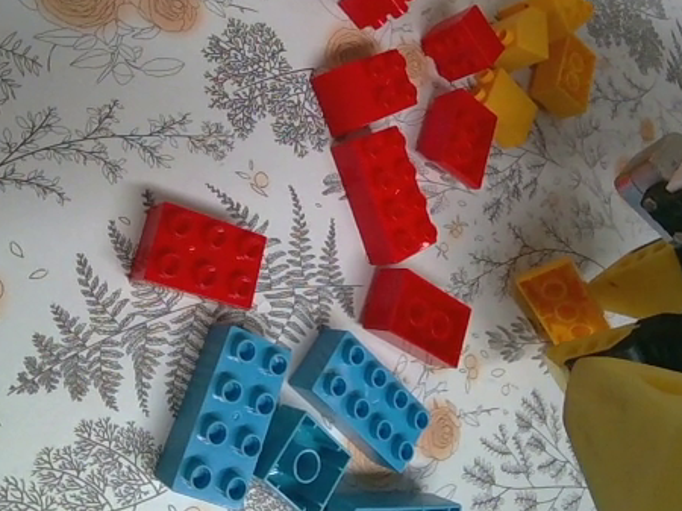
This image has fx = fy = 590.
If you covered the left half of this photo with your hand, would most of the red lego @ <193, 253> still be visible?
no
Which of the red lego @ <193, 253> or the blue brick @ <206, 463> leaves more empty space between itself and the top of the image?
the blue brick
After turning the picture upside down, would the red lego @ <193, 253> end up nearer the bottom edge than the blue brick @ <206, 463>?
yes
